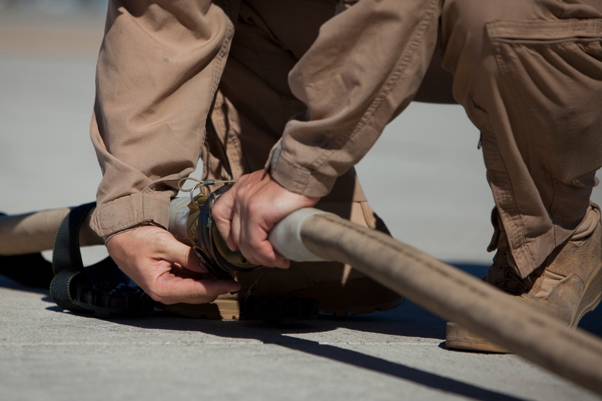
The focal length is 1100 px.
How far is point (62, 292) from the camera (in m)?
1.37
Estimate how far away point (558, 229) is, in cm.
126.7
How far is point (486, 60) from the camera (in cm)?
117.2
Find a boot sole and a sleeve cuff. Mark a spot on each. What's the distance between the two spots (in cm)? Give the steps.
Boot sole: at (325, 294), depth ~ 142.6 cm
Sleeve cuff: at (130, 213), depth ~ 130.0 cm
Difference in the image plane ~ 25.6 cm
Depth difference = 142.6 - 130.0 = 12.6 cm
Distance = sqrt(difference in the image plane**2 + depth difference**2) = sqrt(25.6**2 + 12.6**2) = 28.5 cm
